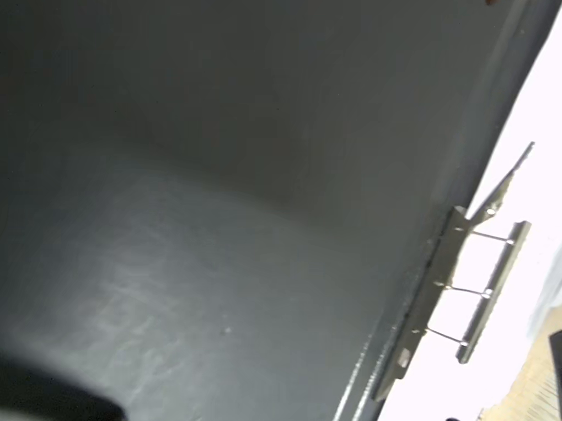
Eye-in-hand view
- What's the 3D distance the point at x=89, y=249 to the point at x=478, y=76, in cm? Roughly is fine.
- Approx. 13 centimeters.
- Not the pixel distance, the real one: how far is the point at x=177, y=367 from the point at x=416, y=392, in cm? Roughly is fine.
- Approx. 17 centimeters.
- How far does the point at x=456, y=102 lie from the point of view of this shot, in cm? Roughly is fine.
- Approx. 13 centimeters.
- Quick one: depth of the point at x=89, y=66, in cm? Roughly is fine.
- Approx. 6 centimeters.
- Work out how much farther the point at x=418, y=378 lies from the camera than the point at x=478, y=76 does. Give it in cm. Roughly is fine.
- Approx. 7 centimeters.
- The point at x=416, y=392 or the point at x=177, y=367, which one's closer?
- The point at x=177, y=367.
